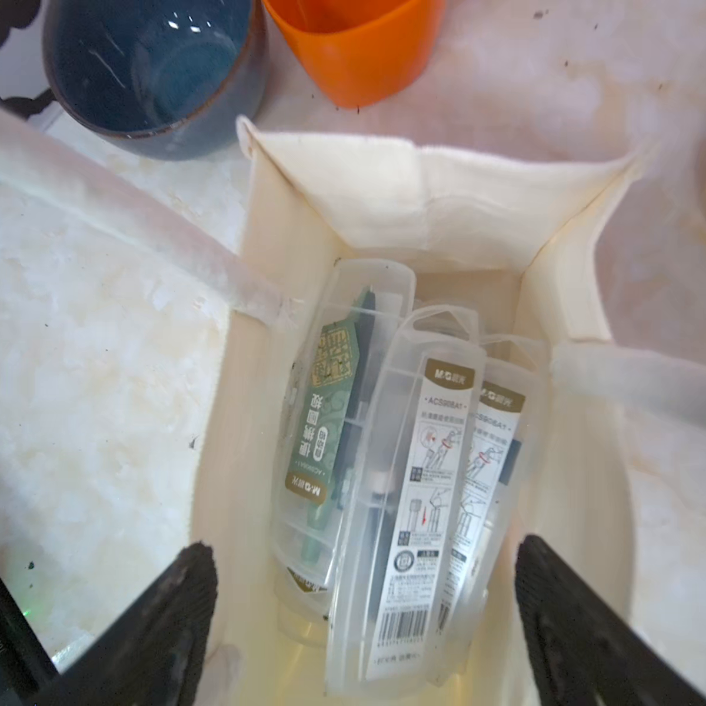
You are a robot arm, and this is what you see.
in camera coordinates (x right, y down, z forward), what is the position of the orange cup? use millimetres.
=> -2, -155, 222
